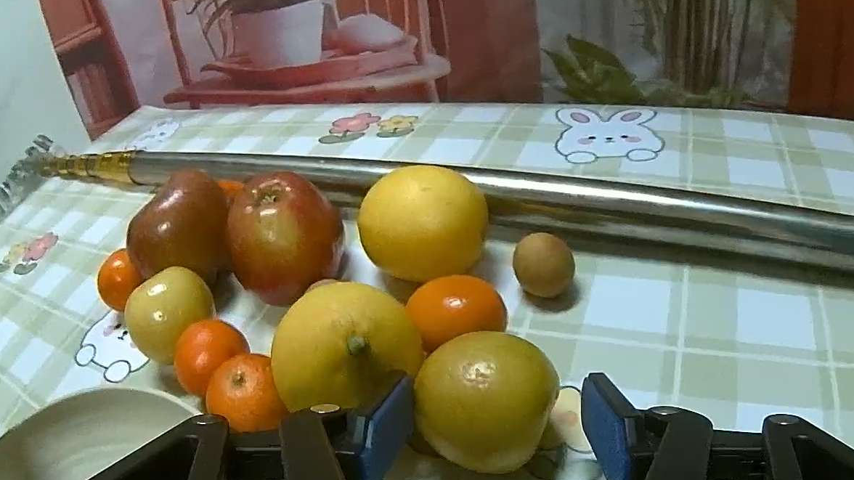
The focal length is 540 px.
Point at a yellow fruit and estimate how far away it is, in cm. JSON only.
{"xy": [484, 409], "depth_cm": 13.4}
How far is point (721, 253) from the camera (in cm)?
24.4
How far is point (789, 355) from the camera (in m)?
0.193
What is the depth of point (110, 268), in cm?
24.9
